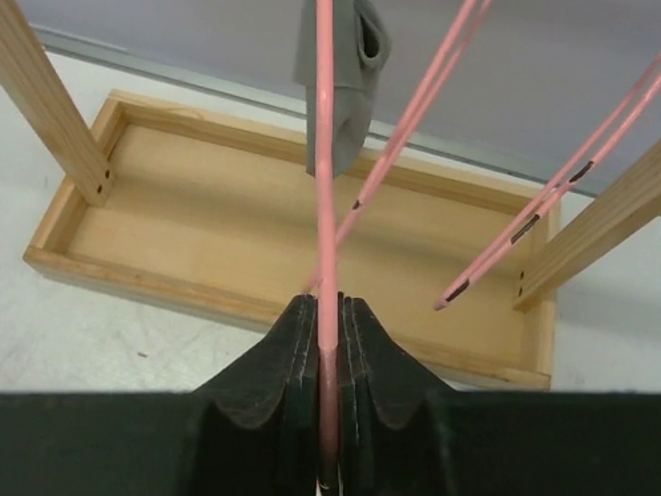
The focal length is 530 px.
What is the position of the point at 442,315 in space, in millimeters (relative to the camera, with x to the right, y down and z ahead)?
(129, 78, 605)

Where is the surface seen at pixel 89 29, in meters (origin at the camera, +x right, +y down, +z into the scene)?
(-0.339, -0.307, 0.723)

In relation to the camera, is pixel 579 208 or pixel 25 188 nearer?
pixel 25 188

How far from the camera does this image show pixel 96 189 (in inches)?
23.79

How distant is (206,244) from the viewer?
2.031ft

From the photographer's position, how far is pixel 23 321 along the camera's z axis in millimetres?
573

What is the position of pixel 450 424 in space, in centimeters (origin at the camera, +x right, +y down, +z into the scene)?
(0.7, 1.1, 3.2)

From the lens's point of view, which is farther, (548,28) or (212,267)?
(212,267)

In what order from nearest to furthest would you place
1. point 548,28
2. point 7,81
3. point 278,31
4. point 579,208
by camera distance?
point 7,81
point 548,28
point 278,31
point 579,208

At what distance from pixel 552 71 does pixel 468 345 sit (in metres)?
0.323

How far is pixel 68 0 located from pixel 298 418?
0.777 metres

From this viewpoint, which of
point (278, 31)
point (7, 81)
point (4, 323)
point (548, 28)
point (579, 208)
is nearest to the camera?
point (7, 81)

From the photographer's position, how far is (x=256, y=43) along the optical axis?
662 mm

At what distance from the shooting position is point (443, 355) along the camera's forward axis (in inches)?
21.29

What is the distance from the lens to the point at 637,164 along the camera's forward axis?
0.400 meters

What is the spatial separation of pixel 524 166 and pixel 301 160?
0.312m

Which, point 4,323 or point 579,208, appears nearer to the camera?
point 4,323

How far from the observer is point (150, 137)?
26.33 inches

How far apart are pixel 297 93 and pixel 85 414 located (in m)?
0.731

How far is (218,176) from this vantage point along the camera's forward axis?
655mm

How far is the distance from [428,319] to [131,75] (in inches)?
20.44

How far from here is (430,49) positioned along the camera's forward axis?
0.599 meters

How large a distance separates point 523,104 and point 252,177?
1.140ft
